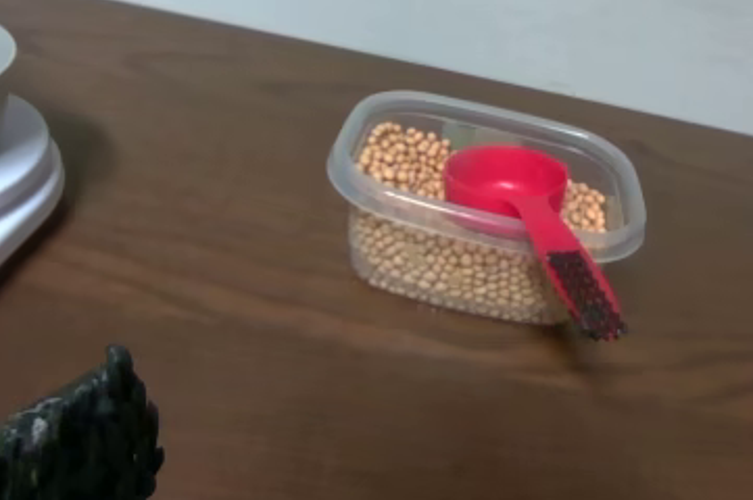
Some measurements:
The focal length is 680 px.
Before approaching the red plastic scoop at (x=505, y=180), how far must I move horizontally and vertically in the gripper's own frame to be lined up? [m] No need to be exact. You'd move 0.02 metres to the right and 0.08 metres down.
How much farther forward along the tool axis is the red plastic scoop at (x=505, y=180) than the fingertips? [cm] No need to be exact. Around 25 centimetres to go.
